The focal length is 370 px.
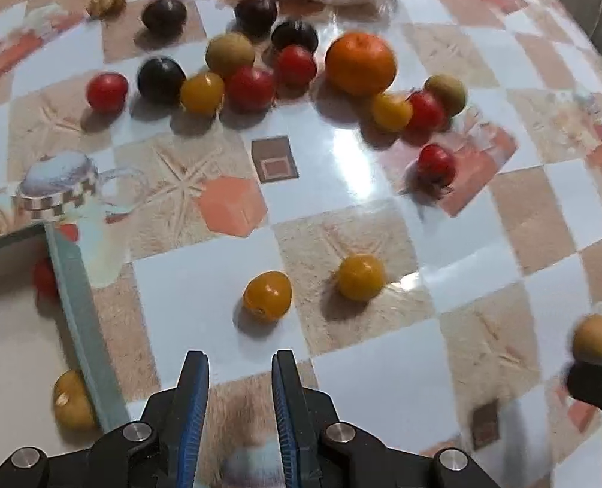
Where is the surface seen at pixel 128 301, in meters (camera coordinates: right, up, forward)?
(-0.077, -0.025, 0.151)

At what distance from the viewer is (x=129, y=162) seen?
169 millimetres

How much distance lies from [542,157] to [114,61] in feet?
0.957

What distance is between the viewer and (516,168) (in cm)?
21.1

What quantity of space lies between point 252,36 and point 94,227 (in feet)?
0.488

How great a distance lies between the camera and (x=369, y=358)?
0.531ft

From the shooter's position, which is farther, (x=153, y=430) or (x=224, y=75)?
(x=224, y=75)

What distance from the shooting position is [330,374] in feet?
0.516

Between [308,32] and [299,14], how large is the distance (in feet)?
0.153

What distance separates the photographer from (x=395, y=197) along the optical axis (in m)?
0.187

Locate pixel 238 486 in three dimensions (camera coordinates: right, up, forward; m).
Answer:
(-0.024, -0.107, 0.136)

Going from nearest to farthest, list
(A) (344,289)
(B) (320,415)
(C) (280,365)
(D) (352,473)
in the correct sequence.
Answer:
(D) (352,473) < (B) (320,415) < (C) (280,365) < (A) (344,289)

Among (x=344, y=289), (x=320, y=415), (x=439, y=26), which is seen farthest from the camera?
(x=439, y=26)

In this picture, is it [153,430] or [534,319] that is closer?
[153,430]

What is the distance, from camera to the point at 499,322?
0.179m

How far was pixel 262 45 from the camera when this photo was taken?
0.203 m

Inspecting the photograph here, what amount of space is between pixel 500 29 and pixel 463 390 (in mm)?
298

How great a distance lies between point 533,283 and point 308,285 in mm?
139

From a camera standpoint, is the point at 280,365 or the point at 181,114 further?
the point at 181,114

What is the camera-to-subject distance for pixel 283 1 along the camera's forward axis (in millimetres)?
220

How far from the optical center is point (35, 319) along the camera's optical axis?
137 millimetres

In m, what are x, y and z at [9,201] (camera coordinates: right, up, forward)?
(-0.154, 0.026, 0.152)

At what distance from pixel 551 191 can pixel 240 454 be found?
0.248m
